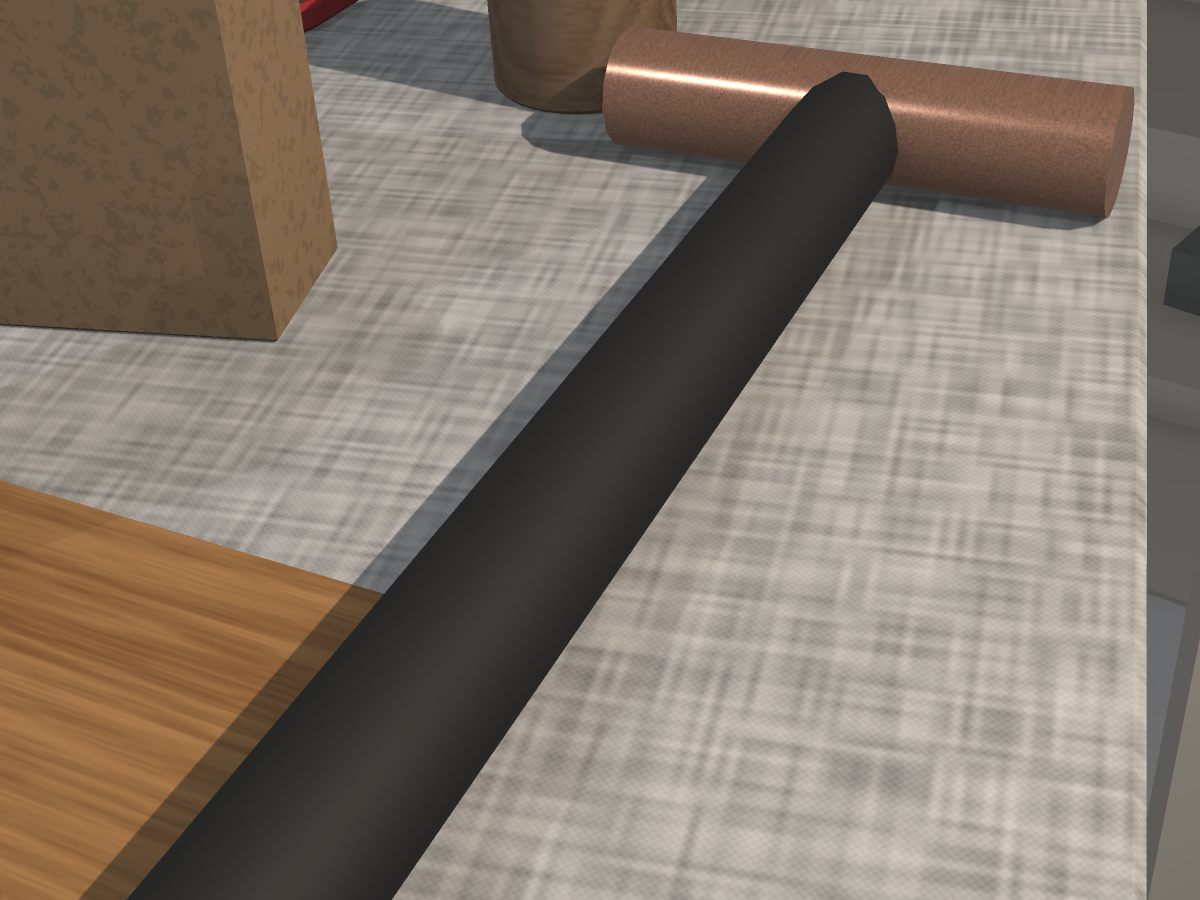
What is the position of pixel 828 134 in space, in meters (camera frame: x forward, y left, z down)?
(0.338, -0.045, -0.062)

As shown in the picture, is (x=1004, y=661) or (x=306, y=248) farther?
(x=306, y=248)

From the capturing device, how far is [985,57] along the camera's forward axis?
42.7cm

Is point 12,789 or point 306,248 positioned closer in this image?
point 12,789

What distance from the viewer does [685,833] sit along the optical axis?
0.738 feet

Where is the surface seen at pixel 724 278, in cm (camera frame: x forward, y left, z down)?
(29.5, -2.1, -2.9)

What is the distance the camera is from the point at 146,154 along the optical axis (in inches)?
12.31

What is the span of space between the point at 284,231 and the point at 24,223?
0.160ft

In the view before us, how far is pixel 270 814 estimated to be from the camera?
0.646ft

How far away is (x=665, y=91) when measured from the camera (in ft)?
1.225

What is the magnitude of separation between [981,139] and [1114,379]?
0.067m

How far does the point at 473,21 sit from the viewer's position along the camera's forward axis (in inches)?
18.29

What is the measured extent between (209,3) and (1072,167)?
0.169 m

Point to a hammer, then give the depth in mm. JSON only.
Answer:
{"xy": [620, 433], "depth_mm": 260}

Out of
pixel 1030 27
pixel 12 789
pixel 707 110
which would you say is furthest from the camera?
pixel 1030 27

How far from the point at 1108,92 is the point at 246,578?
0.196 meters

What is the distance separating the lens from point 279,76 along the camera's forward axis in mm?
323

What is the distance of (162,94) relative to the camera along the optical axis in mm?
305
